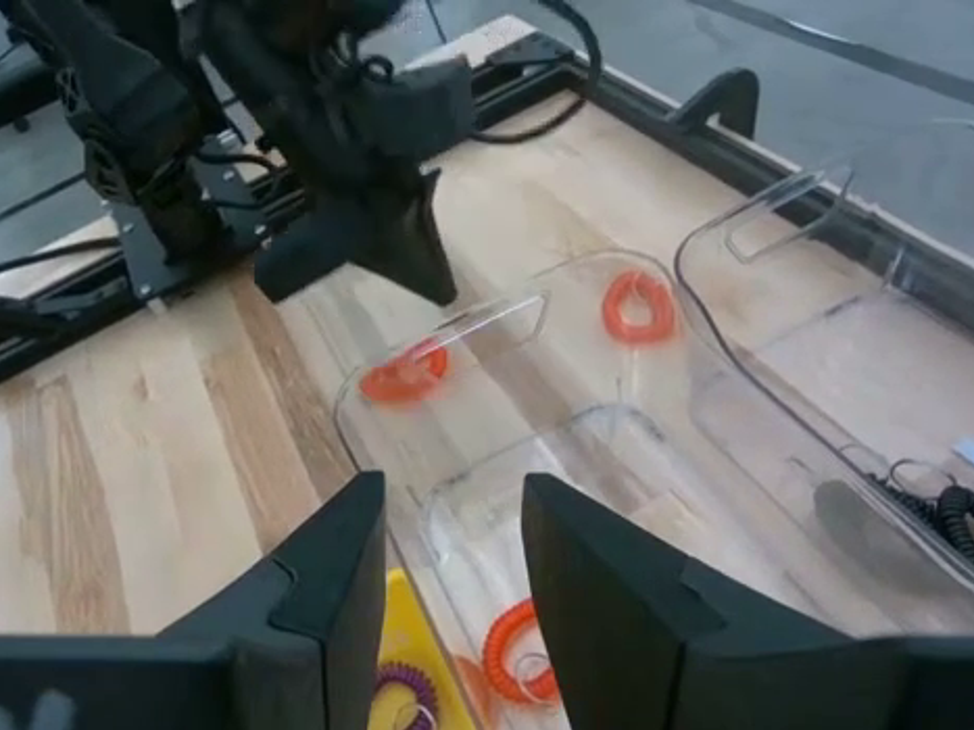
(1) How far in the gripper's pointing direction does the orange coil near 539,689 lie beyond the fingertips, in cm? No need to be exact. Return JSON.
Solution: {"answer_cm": 14}
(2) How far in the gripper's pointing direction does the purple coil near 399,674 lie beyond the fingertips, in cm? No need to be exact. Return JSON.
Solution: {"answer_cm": 16}
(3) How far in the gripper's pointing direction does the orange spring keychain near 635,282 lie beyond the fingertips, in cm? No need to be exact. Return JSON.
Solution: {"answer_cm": 35}
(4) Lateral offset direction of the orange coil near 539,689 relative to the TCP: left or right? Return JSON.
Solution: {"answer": "right"}
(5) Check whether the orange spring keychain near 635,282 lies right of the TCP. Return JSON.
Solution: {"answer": true}
